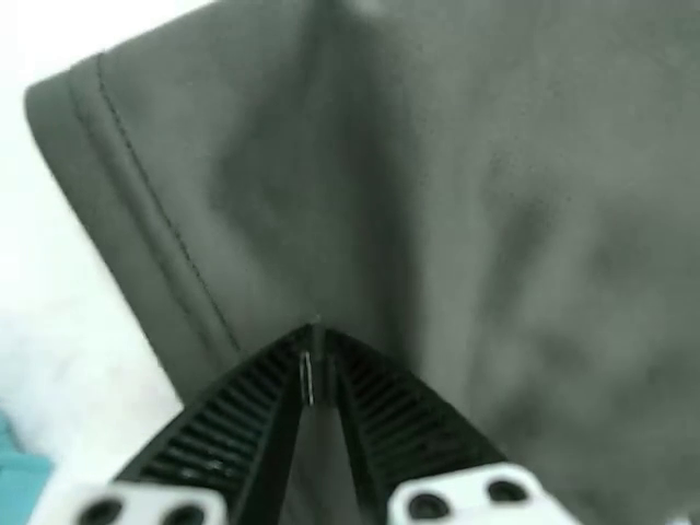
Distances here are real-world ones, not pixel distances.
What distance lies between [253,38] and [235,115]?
0.019 m

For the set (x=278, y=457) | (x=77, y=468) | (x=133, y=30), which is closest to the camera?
(x=278, y=457)

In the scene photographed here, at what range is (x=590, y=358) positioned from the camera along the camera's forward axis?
0.134m

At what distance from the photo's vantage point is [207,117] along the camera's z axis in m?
0.124

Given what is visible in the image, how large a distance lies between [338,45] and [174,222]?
61mm

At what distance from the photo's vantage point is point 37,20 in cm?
12.0

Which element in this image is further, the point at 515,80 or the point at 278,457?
the point at 515,80

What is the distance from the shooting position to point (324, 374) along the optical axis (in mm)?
120

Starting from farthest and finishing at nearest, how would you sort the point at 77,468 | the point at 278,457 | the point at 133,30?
the point at 77,468
the point at 133,30
the point at 278,457

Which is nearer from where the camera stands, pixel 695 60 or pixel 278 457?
pixel 278 457

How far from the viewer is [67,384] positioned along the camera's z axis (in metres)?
0.139

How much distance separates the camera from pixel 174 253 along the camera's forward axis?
12.6cm

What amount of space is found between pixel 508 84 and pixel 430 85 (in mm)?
21

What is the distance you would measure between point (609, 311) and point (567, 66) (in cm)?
6.5

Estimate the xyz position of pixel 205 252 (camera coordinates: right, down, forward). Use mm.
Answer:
(-37, -3, 128)

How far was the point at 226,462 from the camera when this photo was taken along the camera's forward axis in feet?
0.274

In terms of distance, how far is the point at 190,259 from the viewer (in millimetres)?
128

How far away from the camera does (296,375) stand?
0.368ft

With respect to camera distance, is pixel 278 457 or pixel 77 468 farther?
pixel 77 468

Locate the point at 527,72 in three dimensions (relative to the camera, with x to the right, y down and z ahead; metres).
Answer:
(0.046, -0.049, 0.129)

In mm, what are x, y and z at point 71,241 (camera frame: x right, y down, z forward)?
(-72, -5, 129)

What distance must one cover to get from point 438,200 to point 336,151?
2.9 cm
